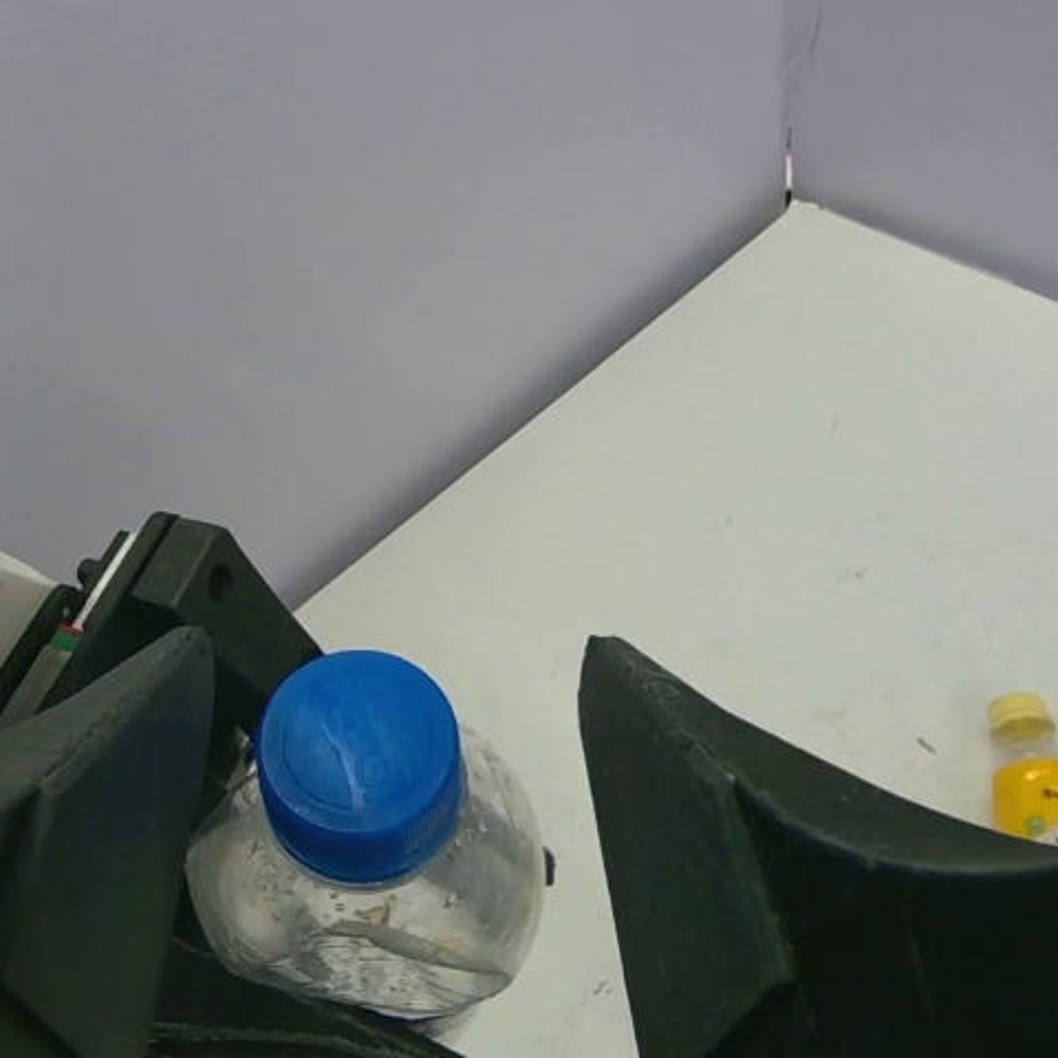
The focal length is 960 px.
In a camera coordinate system whose z axis points into the scene, would the yellow cap at pixel [1019, 706] sit at a higher z than the blue cap at pixel [358, 739]?
Yes
Considering only the blue cap at pixel [358, 739] and the small bottle at pixel [1052, 805], is the blue cap at pixel [358, 739] in the foreground or the background?
The foreground
If the image is split into two equal columns numbered 0 and 1 from the left, which holds the blue cap at pixel [358, 739], column 1 or column 0?
Column 0
Would it be a mistake to describe the yellow cap at pixel [1019, 706] as being to the right of the blue cap at pixel [358, 739] in this photo?
No
